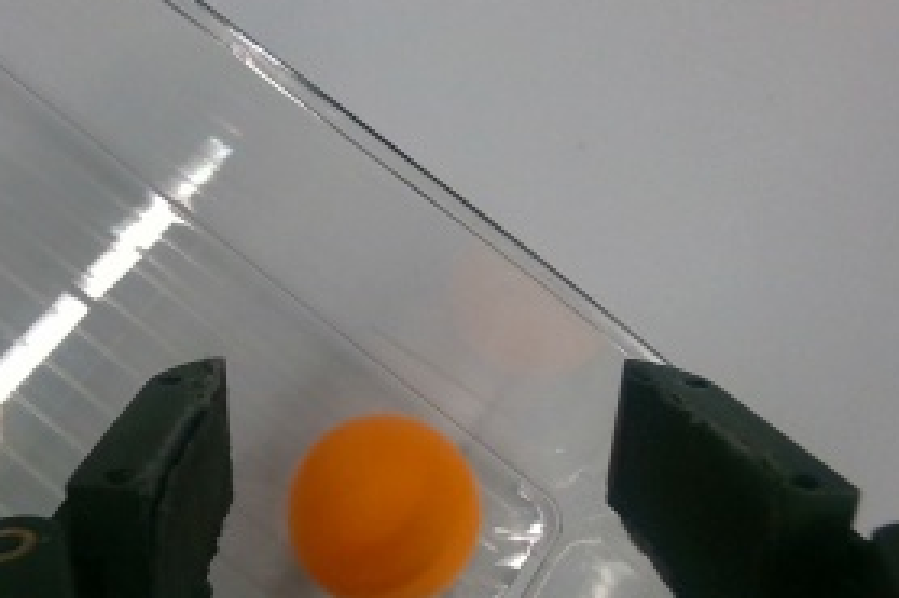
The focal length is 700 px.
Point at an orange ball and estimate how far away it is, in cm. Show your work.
Position in the image: (383, 486)
Edges: (289, 510), (476, 510)
Span in the image = 476 - 289 = 187 px
Physical span ≈ 4.5 cm
Depth = focal length * physical span / span in the image = 700 * 4.5 / 187 = 16.8 cm
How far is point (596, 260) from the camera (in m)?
0.21
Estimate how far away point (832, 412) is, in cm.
20.9
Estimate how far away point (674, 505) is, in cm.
8.7
